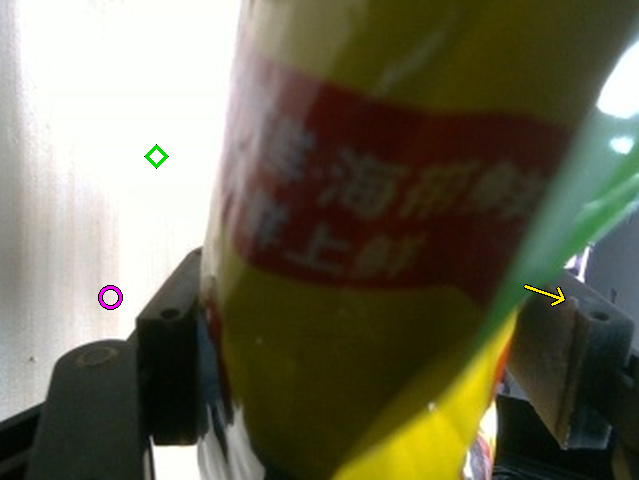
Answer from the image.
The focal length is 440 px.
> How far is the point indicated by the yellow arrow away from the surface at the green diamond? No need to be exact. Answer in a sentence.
The segment joining the point indicated by the yellow arrow and the surface at the green diamond has a length of 7 in.
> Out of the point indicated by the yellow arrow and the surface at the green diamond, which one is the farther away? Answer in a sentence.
In terms of distance to the camera, between the point indicated by the yellow arrow and the surface at the green diamond the larger belongs to the surface at the green diamond.
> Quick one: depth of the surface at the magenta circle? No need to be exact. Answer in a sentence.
Seen from the camera, the surface at the magenta circle lies at a depth of 7 in.
